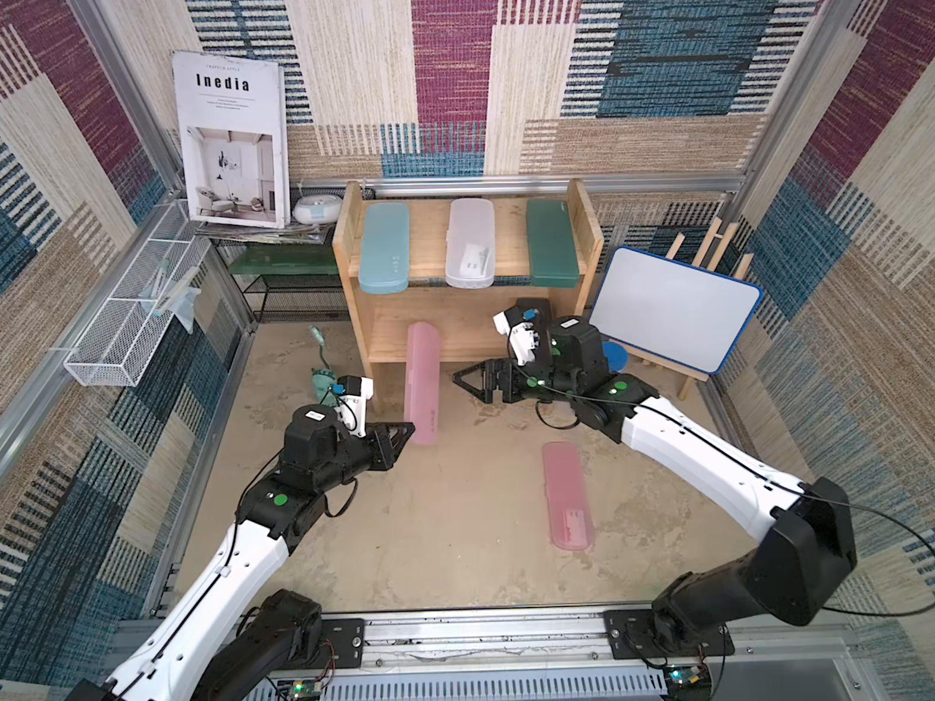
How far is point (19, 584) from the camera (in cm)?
59.9
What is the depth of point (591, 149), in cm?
92.9
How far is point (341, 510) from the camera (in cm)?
65.1
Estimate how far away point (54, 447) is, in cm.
65.6
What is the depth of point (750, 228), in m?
0.98
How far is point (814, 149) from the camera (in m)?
0.81
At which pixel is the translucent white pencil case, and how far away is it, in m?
(469, 248), 0.704 m
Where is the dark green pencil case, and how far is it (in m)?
(553, 262), 0.699 m
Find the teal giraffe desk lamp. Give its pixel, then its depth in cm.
(317, 335), 87.2 cm
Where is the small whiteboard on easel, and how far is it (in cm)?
(685, 320), 92.9 cm
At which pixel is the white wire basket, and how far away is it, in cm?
(117, 344), 72.0 cm
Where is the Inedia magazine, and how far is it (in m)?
(234, 125), 0.782 m
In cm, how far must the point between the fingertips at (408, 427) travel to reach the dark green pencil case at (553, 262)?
35.3
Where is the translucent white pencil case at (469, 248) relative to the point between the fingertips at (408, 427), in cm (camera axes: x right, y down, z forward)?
10.0, -28.7, -4.9
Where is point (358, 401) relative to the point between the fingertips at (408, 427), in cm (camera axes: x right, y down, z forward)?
-7.0, -5.0, -7.0
